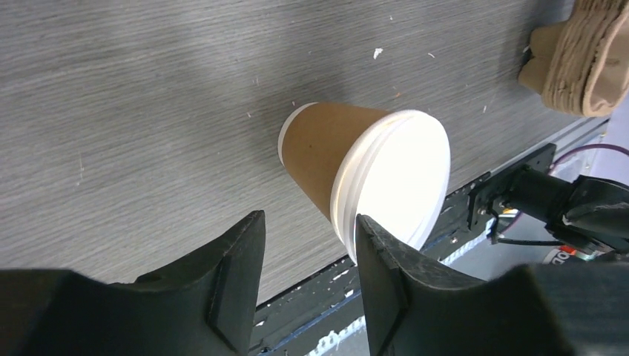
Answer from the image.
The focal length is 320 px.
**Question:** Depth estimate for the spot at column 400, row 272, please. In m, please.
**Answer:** 0.078

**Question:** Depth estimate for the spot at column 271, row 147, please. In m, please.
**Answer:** 0.238

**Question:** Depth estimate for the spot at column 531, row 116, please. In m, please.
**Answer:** 0.435

